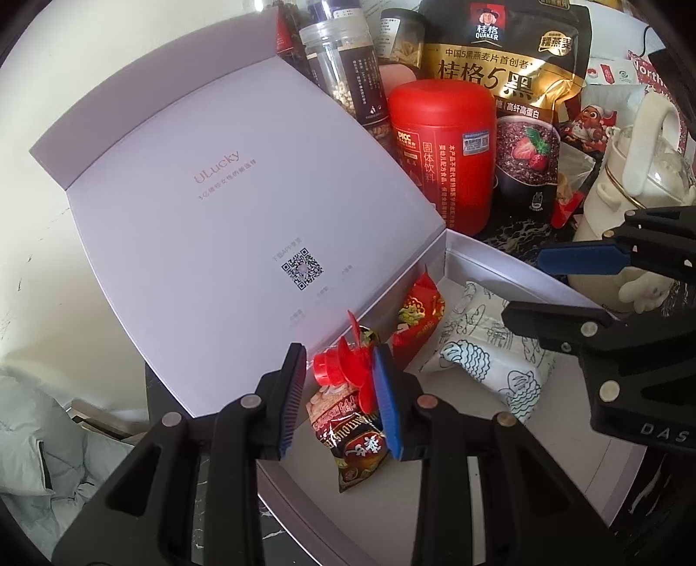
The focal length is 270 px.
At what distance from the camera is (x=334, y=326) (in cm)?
15.9

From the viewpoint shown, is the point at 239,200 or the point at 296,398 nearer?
the point at 296,398

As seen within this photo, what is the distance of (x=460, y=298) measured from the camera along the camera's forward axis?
0.215 meters

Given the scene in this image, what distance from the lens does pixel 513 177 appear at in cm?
23.5

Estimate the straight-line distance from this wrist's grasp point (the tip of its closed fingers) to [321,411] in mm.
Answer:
43

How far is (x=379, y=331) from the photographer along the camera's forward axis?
18.7 cm

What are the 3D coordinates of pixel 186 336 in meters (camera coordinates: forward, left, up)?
(0.134, 0.088, -0.033)

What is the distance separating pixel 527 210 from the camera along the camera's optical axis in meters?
0.252

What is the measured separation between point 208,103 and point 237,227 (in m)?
0.115

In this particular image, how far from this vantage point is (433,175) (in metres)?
0.210

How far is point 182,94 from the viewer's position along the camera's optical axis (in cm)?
15.1

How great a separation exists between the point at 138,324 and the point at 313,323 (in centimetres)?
10.9

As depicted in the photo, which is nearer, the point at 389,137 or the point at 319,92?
the point at 319,92

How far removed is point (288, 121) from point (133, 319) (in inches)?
6.82

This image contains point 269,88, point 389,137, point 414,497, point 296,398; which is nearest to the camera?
point 296,398

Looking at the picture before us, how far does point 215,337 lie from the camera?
13.9 cm

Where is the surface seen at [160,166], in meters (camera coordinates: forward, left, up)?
(0.143, 0.124, 0.078)

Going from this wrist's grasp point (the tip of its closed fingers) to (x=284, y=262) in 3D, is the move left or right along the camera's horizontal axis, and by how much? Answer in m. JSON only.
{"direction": "left", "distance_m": 0.033}

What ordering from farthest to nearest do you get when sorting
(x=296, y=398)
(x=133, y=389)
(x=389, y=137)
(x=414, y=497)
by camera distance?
(x=133, y=389) → (x=389, y=137) → (x=414, y=497) → (x=296, y=398)

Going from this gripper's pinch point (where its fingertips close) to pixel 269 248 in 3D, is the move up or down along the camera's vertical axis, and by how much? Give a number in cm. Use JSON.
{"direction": "up", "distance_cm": 5.3}

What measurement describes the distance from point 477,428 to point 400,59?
348mm

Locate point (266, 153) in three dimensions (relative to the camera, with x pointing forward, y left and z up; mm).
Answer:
(164, 50, 86)

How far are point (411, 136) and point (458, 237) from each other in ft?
0.303

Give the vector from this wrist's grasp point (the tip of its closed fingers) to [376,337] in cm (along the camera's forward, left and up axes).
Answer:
(2.2, -2.2, 0.1)

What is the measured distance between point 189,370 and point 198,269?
60 mm

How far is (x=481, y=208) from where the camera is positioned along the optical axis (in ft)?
0.769

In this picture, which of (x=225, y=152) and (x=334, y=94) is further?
(x=334, y=94)
